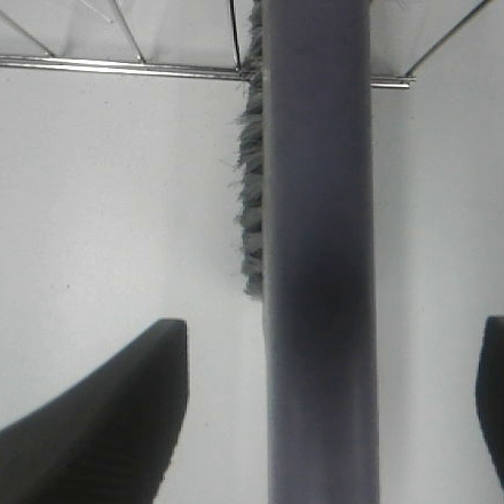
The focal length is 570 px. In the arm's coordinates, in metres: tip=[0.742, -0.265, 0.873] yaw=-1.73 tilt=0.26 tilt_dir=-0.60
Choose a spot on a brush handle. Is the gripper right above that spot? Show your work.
Brush handle: pixel (317, 264)
Spot straight below the gripper: (320, 319)
Gap right in the image ≈ 0.000 m
Gap up in the image ≈ 0.014 m
Image right, in the arm's axes = (cos(yaw), sin(yaw)) = (cos(-1.73), sin(-1.73)) = (-0.159, -0.987)
Image up, in the arm's axes = (-sin(yaw), cos(yaw)) = (0.987, -0.159)
Move = gap right × image right + gap up × image up = 0.000 × (-0.159, -0.987) + 0.014 × (0.987, -0.159) = (0.014, -0.002) m
New position = tip + move = (0.742, -0.265) + (0.014, -0.002) = (0.756, -0.267) m
Distance to move = √(0.014² + (-0.002)²) = 0.014 m
Lined up (within 0.02 m)? 0.014 < 0.02, so yes
